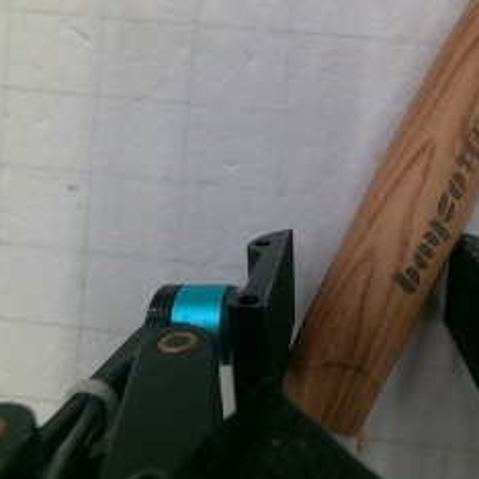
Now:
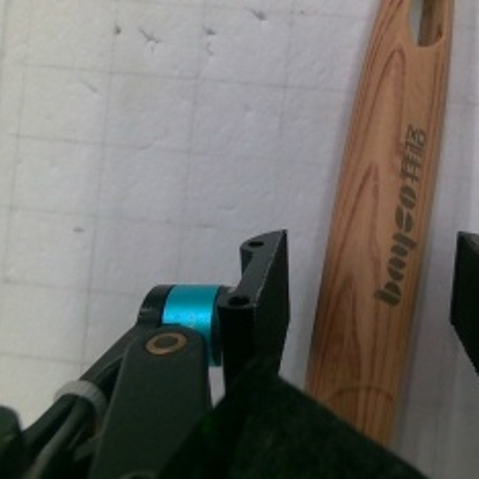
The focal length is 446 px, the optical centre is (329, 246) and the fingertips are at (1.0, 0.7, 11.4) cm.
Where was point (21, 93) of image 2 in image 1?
[6, 40]
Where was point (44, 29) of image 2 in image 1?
out of view
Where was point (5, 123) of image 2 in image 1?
out of view
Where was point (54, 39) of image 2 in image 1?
out of view
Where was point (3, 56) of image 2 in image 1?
out of view
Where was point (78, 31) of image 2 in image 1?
out of view
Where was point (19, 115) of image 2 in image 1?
[5, 64]
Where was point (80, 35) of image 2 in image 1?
out of view
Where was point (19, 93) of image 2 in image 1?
[4, 40]
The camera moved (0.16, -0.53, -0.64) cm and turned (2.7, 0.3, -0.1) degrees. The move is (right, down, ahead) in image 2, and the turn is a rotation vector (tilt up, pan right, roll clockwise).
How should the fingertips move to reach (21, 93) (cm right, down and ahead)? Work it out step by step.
Match in image 1: (6, 40)
Lens distortion: small
With the camera's turn undone = (6, 40) rotated by (-2.7, -0.3, 0.1) degrees = (9, 64)
Parallax in y = 64 − 93 = -29 px
Pixels from centre = 64 − 246 = -182 px
Depth = (focal length × move down − pixels from centre × move ahead) / parallax = (446 × (-0.53) − (-182) × (-0.64)) / (-29) = (-236.38 − 116.48) / (-29) = -352.86 / (-29) = 12.2 cm
Right of the camera ≈ -8.6 cm
Down from the camera ≈ -4.2 cm
From the fingertips = (right, down, depth) − fingertips = (-8.6, -4.2, 12.2) − (1.0, 0.7, 11.4) = (-9.6, -4.9, 0.8) cm
Is that point where the fingertips would close? no
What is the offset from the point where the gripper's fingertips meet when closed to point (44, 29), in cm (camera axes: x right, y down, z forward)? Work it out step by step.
Match in image 1: out of view, so can't triangulate
Depth by eye ≈ 11.9 cm
Right of the camera = (x − centre x) × depth / focal length = (44 − 329) × 11.9 / 446 = -7.6 cm
Down from the camera = (y − centre y) × depth / focal length = (29 − 246) × 11.9 / 446 = -5.8 cm
From the fingertips = (right, down, depth) − fingertips = (-7.6, -5.8, 11.9) − (1.0, 0.7, 11.4) = (-8.6, -6.5, 0.5) cm
Is that point where the fingertips would close? no
